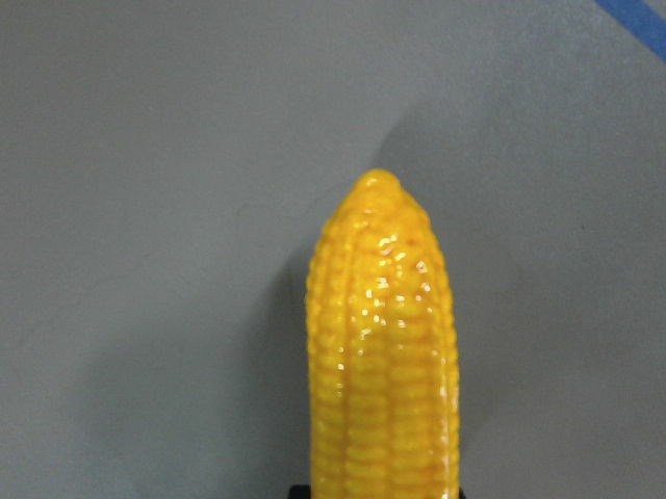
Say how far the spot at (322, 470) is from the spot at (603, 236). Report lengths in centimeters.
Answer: 12.7
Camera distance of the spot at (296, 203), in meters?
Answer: 0.181
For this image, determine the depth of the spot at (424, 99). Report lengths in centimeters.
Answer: 17.3
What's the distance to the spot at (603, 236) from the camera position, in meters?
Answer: 0.173
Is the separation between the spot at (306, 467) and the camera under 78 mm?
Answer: no
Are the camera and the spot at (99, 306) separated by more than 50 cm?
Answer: no
